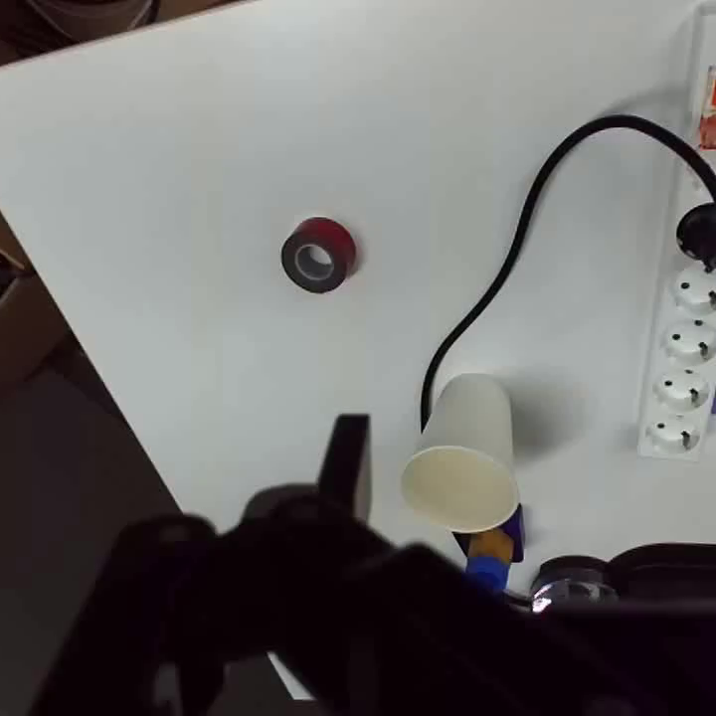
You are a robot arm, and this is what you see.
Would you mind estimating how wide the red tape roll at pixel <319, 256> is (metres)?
~0.056 meters.

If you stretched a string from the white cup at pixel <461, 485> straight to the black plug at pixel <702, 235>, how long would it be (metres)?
~0.244 meters.

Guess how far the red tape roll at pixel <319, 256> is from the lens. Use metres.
~0.540 meters.

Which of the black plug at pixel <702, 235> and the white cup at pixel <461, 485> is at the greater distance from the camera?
The white cup.

